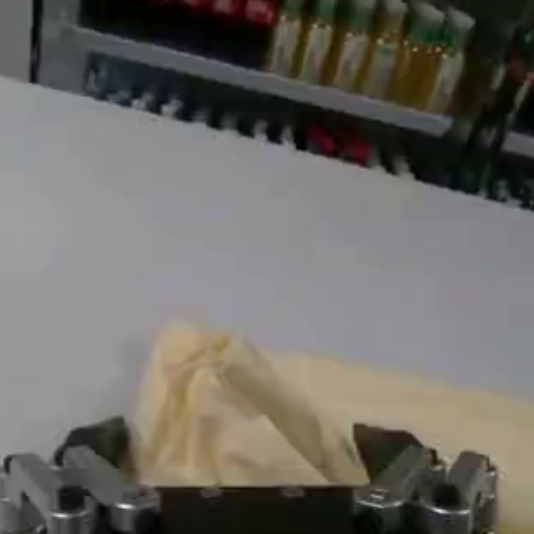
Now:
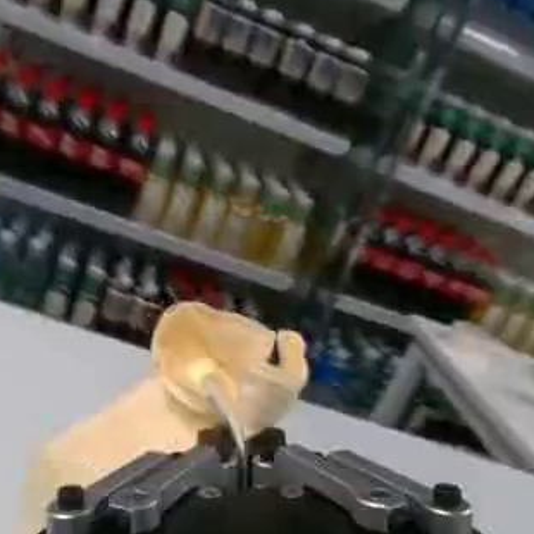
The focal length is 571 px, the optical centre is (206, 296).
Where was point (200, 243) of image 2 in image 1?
[342, 89]
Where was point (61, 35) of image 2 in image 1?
out of view
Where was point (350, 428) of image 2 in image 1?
out of view
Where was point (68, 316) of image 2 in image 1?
hidden
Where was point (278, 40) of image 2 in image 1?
out of view
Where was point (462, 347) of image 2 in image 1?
out of view
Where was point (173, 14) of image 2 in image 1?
out of view
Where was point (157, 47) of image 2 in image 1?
out of view
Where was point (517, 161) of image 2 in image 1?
out of view
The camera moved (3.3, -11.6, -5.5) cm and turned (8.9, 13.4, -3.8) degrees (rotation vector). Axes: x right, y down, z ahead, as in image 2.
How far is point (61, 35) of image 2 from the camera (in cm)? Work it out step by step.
Same point in image 1: out of view, so can't triangulate
Estimated depth ≈ 121.0 cm
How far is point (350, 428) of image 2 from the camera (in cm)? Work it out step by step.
Same point in image 1: out of view, so can't triangulate
Estimated depth ≈ 68.9 cm
